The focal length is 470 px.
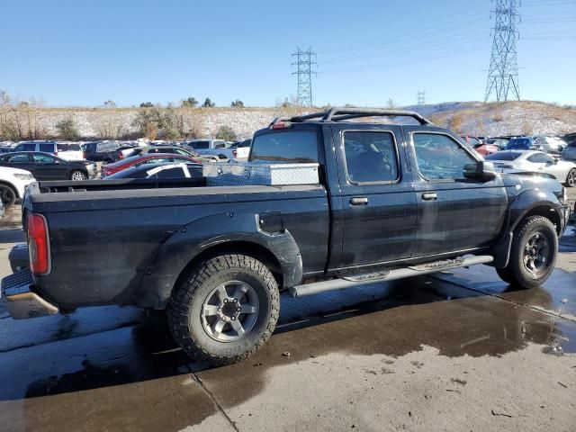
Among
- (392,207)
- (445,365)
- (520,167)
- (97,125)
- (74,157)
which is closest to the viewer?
(445,365)

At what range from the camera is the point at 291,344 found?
4.20 metres

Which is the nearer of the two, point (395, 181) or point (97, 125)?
point (395, 181)

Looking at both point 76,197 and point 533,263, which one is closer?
point 76,197

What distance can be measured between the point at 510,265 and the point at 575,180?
15375 millimetres

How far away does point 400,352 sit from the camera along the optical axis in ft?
13.1

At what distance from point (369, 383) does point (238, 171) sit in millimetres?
2235

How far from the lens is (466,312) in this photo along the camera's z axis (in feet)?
16.2

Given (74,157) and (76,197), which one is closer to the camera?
(76,197)

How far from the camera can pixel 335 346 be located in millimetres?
4129

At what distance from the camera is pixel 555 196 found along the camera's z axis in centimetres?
564

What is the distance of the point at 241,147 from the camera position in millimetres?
27609

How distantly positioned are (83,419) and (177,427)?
2.10 ft

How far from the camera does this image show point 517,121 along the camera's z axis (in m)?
59.0

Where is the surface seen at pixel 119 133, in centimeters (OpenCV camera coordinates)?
(-2046, -998, 5656)

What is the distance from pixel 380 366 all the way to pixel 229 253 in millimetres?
1513

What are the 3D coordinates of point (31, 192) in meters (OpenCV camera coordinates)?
(-2.03, -0.19, 3.70)

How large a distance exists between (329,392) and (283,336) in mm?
1097

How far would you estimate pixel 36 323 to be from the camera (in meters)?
4.72

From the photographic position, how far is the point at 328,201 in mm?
4105

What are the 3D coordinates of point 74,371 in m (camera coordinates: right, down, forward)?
(-1.69, 1.23, 3.70)

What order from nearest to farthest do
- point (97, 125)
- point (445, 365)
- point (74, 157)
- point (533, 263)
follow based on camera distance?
point (445, 365)
point (533, 263)
point (74, 157)
point (97, 125)

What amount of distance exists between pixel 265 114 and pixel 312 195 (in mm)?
58682
